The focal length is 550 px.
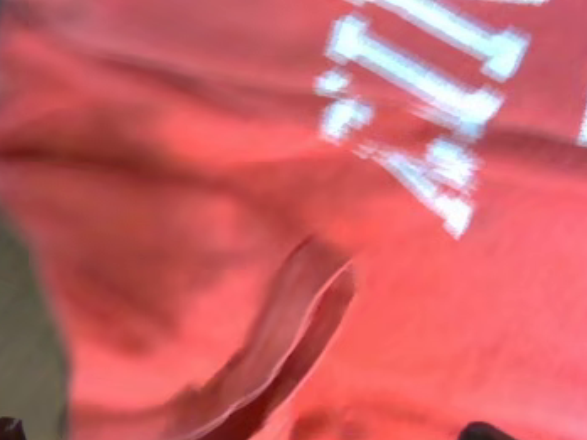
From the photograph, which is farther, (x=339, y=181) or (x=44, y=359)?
(x=44, y=359)

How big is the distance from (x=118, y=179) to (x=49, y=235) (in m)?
0.037

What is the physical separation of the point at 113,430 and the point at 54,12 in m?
0.167

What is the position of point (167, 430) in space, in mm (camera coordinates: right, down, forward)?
(-50, 84, 211)

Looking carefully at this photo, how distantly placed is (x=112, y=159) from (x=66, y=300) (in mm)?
61

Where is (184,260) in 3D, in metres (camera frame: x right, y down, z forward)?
(-0.039, 0.014, 0.191)

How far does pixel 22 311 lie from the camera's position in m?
0.249

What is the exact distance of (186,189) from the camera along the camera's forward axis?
0.624ft

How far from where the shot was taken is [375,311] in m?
0.190

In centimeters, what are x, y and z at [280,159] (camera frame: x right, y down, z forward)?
(-0.5, -2.0, 18.7)

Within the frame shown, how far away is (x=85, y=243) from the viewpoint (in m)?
0.200

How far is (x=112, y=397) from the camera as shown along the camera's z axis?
217mm

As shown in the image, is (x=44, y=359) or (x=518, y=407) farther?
(x=44, y=359)

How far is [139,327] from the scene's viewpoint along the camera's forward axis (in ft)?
0.655

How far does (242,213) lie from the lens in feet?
0.613

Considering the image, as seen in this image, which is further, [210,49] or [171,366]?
[171,366]

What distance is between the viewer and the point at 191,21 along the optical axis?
0.184 meters

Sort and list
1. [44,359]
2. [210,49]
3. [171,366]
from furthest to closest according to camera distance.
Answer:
[44,359], [171,366], [210,49]

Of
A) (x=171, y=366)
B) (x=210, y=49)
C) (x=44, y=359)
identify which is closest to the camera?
(x=210, y=49)

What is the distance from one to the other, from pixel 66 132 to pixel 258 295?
0.093m

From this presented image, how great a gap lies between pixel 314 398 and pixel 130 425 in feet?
0.259

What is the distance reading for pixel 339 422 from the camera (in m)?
0.209

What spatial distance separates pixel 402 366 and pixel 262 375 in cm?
5.0
